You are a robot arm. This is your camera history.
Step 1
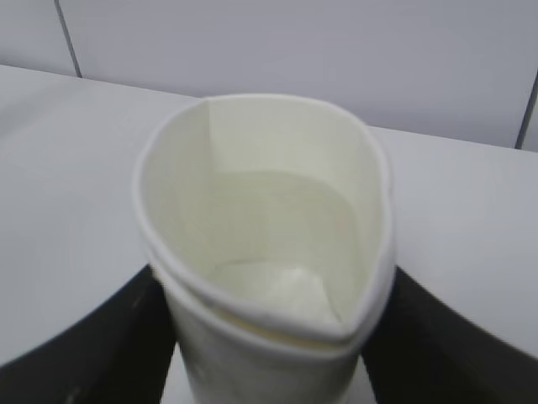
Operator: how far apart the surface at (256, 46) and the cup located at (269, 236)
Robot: 20.4 cm
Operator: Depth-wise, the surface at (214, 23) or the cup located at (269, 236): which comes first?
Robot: the cup located at (269, 236)
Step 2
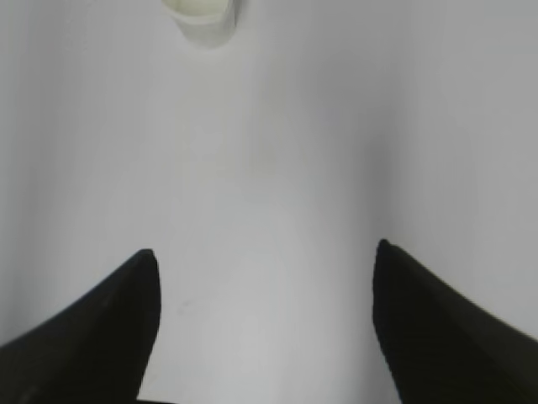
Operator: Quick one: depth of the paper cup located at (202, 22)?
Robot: 36.6 cm
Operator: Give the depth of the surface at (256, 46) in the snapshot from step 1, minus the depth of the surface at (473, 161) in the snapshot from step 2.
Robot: -8.4 cm
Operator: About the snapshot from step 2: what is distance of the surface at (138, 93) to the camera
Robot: 41.8 cm
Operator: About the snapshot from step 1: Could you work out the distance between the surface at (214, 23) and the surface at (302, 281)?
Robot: 23.9 cm
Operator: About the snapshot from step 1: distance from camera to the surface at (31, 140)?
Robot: 32.0 cm
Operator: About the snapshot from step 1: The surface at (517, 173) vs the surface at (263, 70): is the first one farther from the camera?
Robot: no
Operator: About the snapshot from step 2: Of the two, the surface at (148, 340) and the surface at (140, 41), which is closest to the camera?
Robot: the surface at (148, 340)
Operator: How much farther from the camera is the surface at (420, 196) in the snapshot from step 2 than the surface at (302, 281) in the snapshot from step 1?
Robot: 23.6 cm
